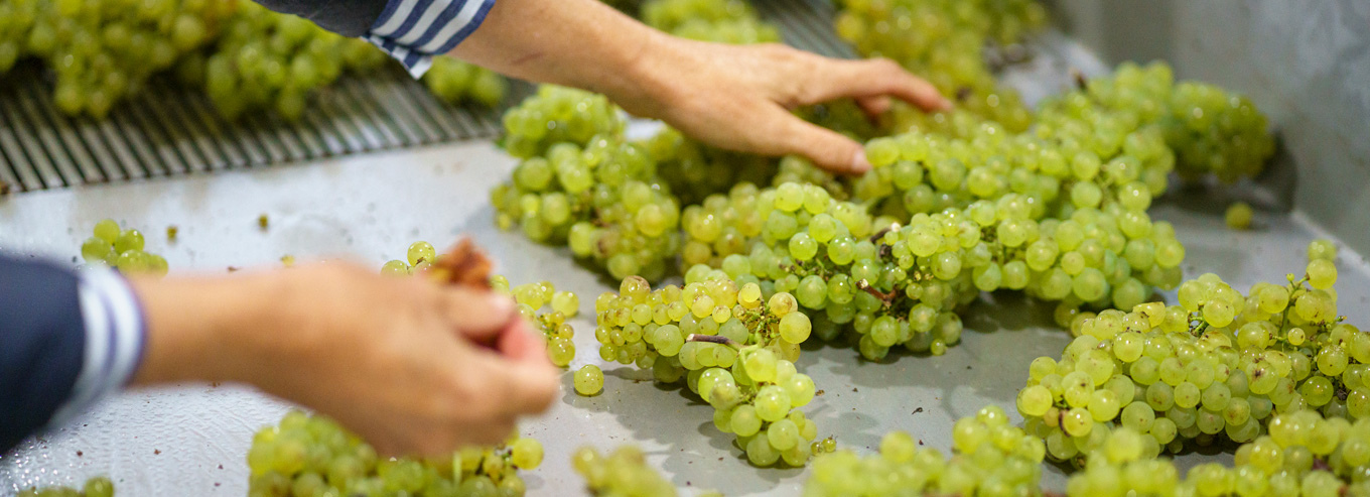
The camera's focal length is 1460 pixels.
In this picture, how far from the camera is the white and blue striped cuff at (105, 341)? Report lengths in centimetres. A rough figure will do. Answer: 79 centimetres
